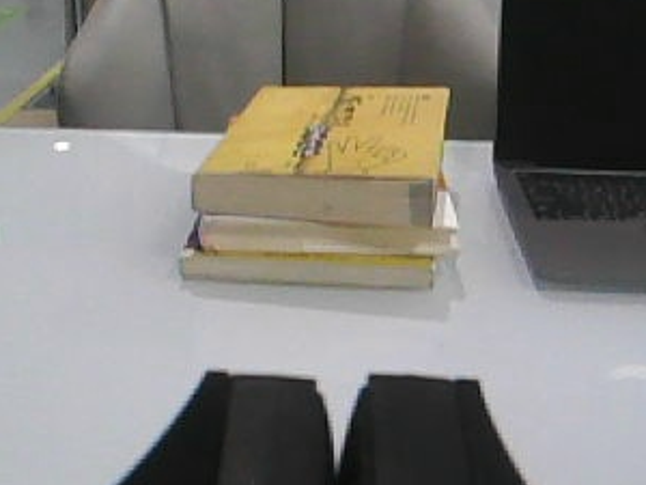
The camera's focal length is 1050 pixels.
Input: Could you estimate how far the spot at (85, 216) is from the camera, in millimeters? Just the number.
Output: 731
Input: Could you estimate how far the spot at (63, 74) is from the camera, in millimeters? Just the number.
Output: 1062
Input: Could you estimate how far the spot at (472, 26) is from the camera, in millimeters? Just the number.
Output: 1107
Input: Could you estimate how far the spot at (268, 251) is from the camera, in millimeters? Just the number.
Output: 633
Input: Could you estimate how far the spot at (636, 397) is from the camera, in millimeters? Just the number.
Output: 520
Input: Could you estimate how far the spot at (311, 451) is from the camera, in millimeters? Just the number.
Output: 102
